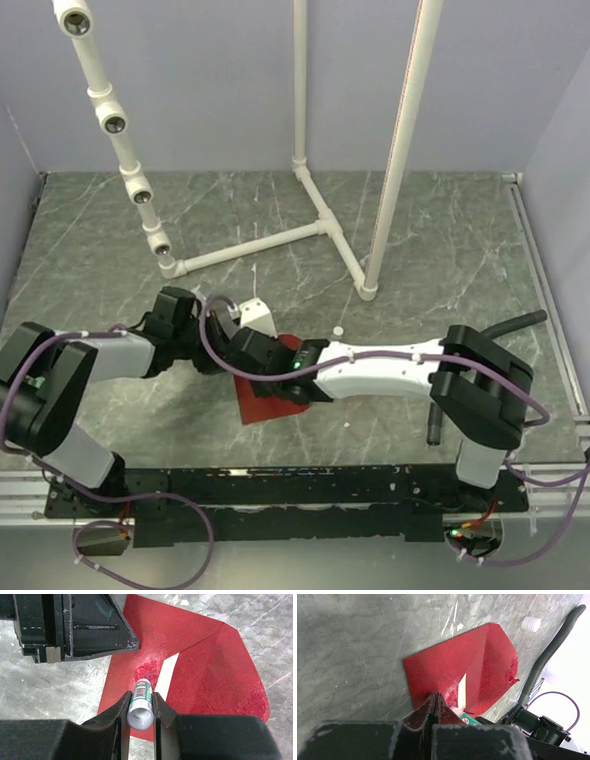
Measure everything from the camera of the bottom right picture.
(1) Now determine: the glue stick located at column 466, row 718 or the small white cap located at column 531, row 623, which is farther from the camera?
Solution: Probably the small white cap.
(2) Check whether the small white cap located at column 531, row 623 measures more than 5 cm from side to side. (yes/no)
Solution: No
